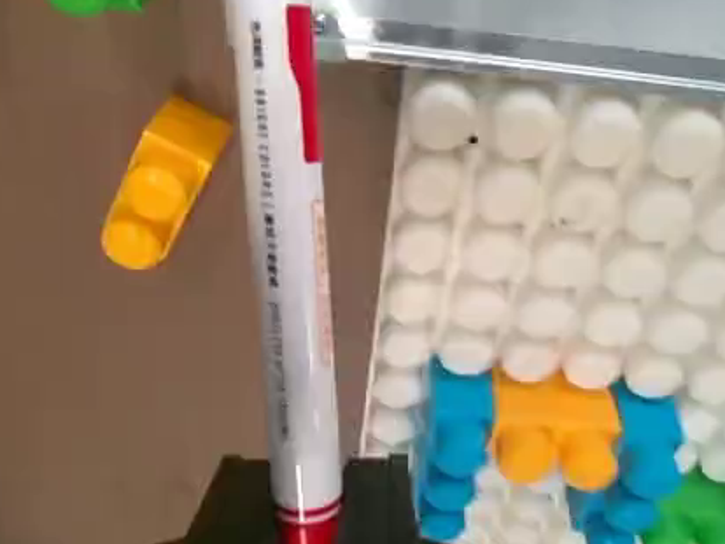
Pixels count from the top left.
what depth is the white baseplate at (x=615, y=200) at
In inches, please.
Approximately 10.9 inches.
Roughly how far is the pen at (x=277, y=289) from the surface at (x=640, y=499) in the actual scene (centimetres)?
Around 29.9 centimetres, point to point.
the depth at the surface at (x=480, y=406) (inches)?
13.3 inches or so.
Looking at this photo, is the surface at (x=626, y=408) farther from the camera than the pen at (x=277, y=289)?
yes
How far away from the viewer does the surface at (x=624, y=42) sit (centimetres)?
24.4 centimetres.
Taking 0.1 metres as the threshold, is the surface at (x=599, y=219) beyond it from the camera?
yes
